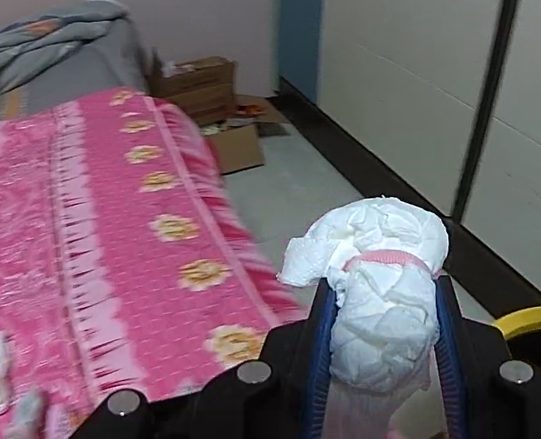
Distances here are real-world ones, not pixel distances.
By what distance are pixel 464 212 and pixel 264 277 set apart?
0.73m

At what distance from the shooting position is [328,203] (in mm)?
1448

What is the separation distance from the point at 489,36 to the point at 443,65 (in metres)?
0.17

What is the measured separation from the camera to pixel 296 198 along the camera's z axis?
4.823 ft

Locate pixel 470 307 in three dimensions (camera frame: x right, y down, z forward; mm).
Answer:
(523, 247, 1058)

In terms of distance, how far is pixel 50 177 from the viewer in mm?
560

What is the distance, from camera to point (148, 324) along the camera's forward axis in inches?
15.04

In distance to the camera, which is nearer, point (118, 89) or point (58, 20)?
point (118, 89)

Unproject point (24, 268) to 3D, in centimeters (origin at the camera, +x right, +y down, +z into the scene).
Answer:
(-28.5, 6.0, 43.5)

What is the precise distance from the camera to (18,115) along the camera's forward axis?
85.2cm

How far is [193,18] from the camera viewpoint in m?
1.57

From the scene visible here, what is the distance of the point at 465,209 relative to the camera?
0.99 meters

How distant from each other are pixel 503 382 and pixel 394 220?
0.07 metres

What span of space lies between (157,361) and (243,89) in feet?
5.39

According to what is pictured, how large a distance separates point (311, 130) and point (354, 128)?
0.34 m

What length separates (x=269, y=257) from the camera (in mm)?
1264

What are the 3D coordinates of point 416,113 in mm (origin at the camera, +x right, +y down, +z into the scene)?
(375, -276, 1059)

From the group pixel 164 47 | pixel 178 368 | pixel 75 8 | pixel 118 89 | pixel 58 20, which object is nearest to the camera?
pixel 178 368

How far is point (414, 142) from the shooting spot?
43.69 inches

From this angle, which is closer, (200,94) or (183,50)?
(200,94)

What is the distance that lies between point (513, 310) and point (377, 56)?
0.79 m

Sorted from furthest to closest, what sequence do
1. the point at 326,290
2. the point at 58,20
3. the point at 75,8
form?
the point at 75,8
the point at 58,20
the point at 326,290
